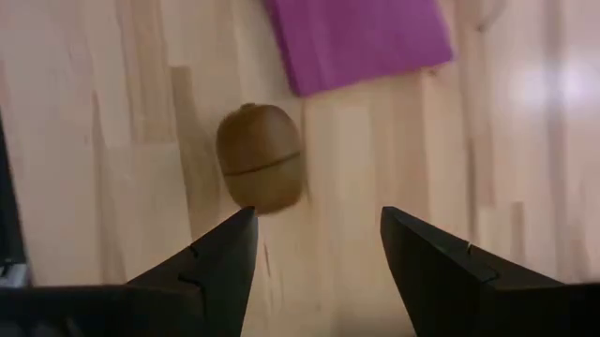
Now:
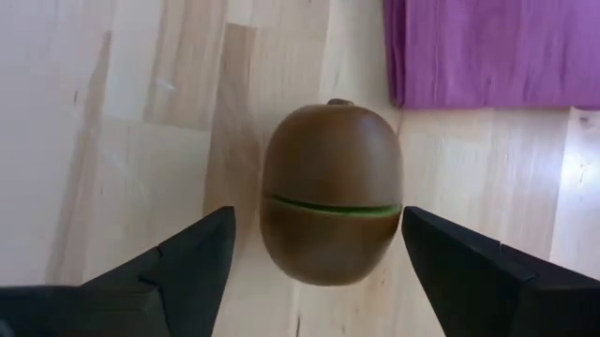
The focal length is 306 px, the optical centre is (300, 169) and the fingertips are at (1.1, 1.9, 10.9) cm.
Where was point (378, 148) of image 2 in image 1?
[279, 129]
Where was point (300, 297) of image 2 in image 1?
[261, 227]
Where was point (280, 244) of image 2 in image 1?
[241, 199]
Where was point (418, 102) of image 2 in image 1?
[309, 90]
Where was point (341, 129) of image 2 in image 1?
[255, 122]
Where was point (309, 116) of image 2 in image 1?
[234, 118]
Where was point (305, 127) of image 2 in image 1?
[234, 125]
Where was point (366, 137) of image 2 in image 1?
[269, 124]
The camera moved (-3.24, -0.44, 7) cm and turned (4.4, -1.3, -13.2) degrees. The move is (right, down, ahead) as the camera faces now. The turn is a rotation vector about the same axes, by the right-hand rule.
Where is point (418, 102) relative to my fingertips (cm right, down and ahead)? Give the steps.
Match in image 1: (309, 90)
Lens distortion: small
Corrected for the turn = (309, 90) rotated by (-4.4, 1.3, 13.2) degrees = (331, 119)
Disparity in x = 331 − 418 = -87 px
Pixels from centre = 331 − 300 = 31 px
Depth = (focal length × move right − pixels from centre × move ahead) ÷ disparity = (306 × (-3.24) − 31 × 7) ÷ (-87) = (-991.44 − 217) ÷ (-87) = -1208.44 ÷ (-87) = 13.9 cm
Right of the camera = (x − centre x) × depth ÷ focal length = (418 − 300) × 13.9 ÷ 306 = 5.4 cm
Down from the camera = (y − centre y) × depth ÷ focal length = (102 − 169) × 13.9 ÷ 306 = -3.0 cm
Offset = (right, down, depth) − fingertips = (5.4, -3.0, 13.9) − (1.1, 1.9, 10.9) = (4.3, -4.9, 3.0) cm
Between the fingers? no
